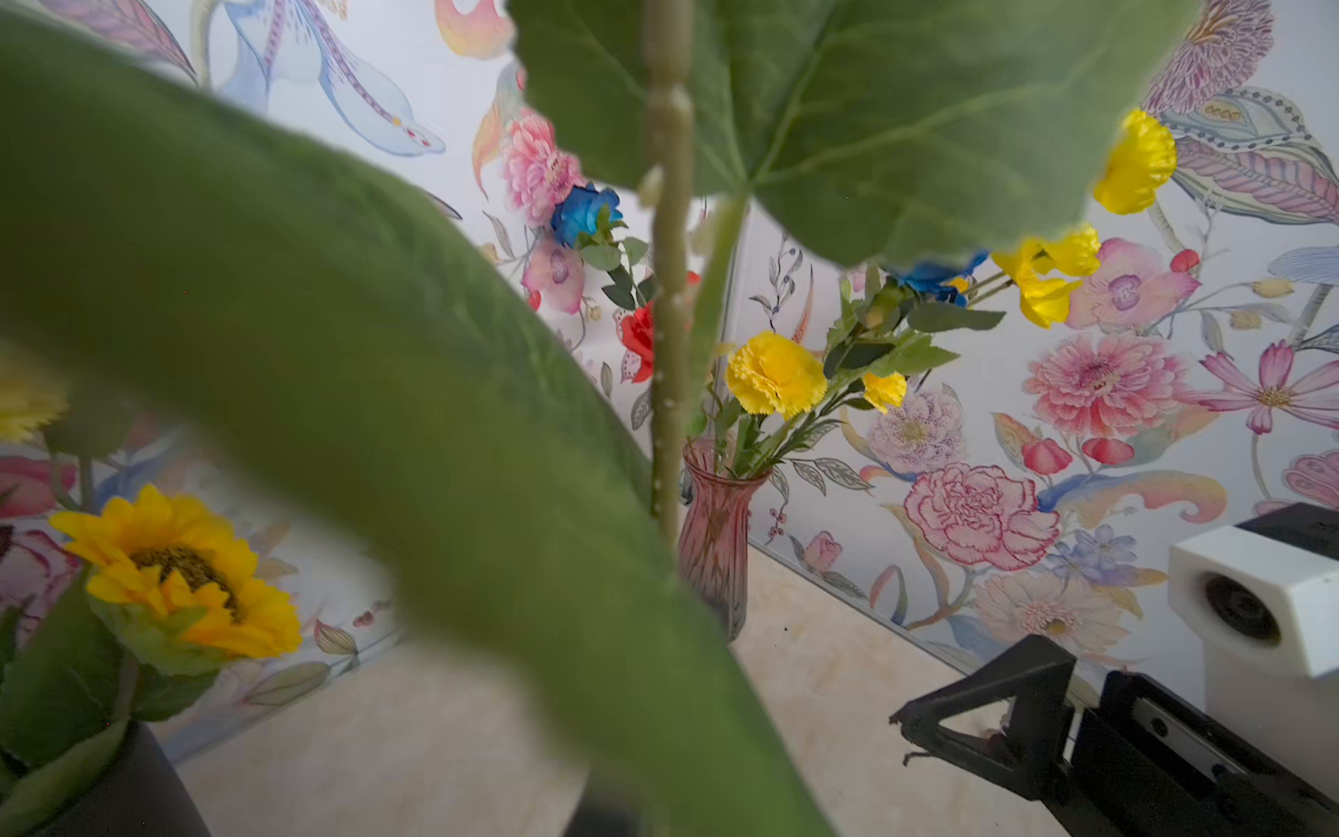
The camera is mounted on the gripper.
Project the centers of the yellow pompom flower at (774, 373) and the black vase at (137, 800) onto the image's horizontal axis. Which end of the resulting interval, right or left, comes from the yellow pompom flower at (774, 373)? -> right
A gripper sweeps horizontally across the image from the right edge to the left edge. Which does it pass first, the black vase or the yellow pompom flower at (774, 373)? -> the yellow pompom flower
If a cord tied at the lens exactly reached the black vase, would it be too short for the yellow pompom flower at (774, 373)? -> yes
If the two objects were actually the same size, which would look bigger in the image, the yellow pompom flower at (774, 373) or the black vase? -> the black vase
